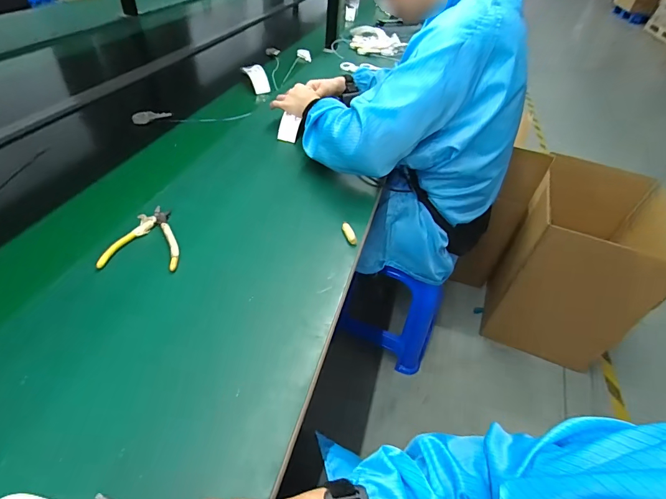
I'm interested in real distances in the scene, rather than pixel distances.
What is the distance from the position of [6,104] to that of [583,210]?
2283mm

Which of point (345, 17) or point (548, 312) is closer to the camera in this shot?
point (548, 312)

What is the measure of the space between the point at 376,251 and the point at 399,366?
1.813 ft

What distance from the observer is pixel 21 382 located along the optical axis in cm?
41.0

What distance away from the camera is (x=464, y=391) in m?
1.222

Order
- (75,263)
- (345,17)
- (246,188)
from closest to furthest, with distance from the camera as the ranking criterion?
(75,263)
(246,188)
(345,17)

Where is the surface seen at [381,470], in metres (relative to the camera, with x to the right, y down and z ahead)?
(0.043, 0.197, 0.322)

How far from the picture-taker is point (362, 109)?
62.9 cm

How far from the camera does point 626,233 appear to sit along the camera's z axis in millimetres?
1371

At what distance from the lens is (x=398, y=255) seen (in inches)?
38.36

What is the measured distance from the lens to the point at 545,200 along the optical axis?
120.1 centimetres

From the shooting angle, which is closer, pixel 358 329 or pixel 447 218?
pixel 447 218

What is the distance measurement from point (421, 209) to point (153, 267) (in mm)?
629

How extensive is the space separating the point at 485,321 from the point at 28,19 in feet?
7.204

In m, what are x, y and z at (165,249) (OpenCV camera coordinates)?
(-0.259, 0.000, 0.560)

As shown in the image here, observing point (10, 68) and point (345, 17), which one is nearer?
point (10, 68)

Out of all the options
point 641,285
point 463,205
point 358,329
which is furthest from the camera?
point 641,285

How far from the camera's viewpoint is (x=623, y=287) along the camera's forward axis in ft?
4.118

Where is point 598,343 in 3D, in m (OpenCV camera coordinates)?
(1.008, 0.358, 1.372)

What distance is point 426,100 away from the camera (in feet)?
2.094

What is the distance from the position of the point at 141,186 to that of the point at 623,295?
1509 millimetres

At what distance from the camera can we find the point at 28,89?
130.0 centimetres

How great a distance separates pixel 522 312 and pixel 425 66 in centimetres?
151.2
